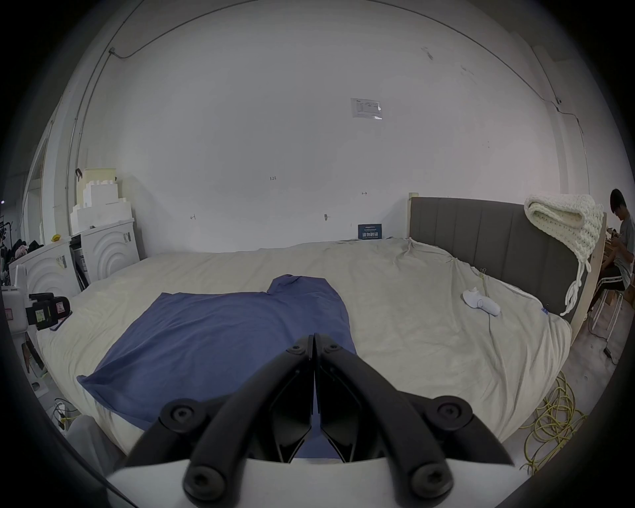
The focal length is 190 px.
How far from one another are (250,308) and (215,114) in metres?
1.369

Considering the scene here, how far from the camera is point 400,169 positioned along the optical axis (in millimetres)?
1171

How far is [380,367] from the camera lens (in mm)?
302

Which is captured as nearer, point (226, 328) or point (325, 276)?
point (226, 328)

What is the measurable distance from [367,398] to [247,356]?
36.1 centimetres

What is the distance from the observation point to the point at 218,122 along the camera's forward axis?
0.999 meters

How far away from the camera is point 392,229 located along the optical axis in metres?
1.288

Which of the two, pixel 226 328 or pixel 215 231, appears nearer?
pixel 226 328

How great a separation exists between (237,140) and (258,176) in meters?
0.314

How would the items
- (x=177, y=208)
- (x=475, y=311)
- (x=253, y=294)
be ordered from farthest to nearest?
(x=177, y=208) > (x=253, y=294) > (x=475, y=311)

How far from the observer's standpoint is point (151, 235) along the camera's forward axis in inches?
46.59

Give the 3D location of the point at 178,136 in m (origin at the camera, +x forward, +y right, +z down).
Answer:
(0.985, -1.066, -0.900)

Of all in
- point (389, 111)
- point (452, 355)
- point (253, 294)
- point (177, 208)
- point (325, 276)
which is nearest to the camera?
point (452, 355)

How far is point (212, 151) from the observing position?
1.059 meters

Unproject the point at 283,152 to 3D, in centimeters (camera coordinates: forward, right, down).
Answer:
(110.8, -22.2, -66.9)

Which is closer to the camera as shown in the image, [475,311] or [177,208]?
[475,311]

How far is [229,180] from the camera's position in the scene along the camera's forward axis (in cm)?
113.0

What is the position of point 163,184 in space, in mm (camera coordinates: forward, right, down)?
(1080, -1211, -551)

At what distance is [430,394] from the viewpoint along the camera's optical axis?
8.66 inches

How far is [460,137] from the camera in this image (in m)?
1.085

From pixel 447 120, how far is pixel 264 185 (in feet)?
5.188

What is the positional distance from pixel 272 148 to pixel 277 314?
107.7 cm

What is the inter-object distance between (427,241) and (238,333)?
3.349 ft
